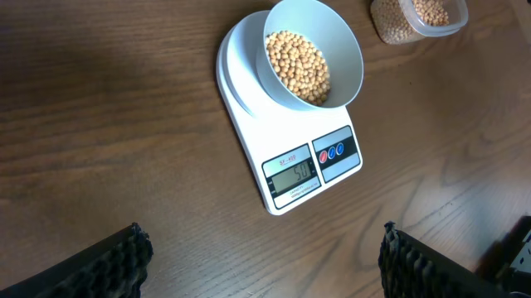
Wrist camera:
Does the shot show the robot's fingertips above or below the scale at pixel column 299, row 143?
Below

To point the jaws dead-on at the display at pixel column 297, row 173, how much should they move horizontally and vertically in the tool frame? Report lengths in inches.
1.4 inches right / 3.6 inches down

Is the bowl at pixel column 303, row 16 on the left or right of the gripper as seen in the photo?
Right

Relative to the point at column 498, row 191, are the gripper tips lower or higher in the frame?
Lower

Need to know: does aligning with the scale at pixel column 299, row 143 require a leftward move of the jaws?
No

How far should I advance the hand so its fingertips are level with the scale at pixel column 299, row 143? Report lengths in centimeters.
Approx. 21.6 centimeters

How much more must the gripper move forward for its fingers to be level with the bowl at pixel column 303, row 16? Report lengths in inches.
Approx. 10.2 inches

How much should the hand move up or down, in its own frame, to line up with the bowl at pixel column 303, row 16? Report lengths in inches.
2.9 inches up

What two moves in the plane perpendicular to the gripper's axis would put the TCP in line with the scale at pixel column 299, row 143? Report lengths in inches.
1.5 inches right / 2.4 inches down

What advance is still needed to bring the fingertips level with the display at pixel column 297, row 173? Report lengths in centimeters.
Approx. 19.7 centimeters

